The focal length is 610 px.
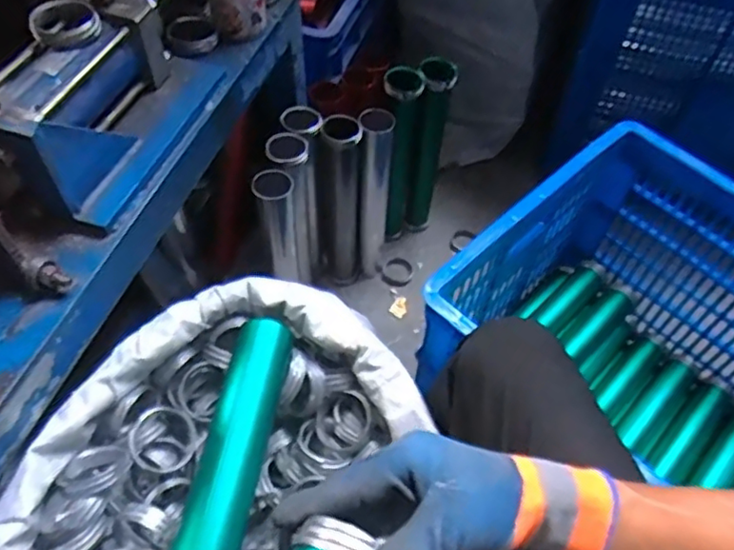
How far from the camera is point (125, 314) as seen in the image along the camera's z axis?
0.93 meters

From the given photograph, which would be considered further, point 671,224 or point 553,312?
point 553,312

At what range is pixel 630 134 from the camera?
841mm

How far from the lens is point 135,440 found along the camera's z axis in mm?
560

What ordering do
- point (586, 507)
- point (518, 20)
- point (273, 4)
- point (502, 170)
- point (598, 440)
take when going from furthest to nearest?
1. point (502, 170)
2. point (518, 20)
3. point (273, 4)
4. point (598, 440)
5. point (586, 507)

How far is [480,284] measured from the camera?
79.7 cm

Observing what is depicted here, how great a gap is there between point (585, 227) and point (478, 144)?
37.1 centimetres

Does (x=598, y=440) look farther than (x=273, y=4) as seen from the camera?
No

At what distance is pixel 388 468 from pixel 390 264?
0.82m

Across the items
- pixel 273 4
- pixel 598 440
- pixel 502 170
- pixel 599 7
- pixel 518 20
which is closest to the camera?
pixel 598 440

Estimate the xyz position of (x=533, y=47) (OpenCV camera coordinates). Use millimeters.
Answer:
(311, -425, 1117)

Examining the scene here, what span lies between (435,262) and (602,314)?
13.31 inches

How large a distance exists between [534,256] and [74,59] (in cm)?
65.3

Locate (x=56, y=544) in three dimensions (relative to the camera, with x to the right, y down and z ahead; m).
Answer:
(-0.250, 0.218, 0.501)

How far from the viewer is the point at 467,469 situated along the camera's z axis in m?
0.35

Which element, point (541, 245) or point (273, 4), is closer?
point (273, 4)

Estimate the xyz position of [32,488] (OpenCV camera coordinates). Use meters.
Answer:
(-0.262, 0.168, 0.489)

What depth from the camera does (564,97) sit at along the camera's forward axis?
116.2 cm

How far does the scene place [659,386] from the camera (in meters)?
0.96

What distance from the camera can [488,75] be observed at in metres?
1.20

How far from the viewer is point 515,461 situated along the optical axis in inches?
14.81

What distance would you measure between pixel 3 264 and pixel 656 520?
50.4cm

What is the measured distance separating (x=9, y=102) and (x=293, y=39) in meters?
0.44
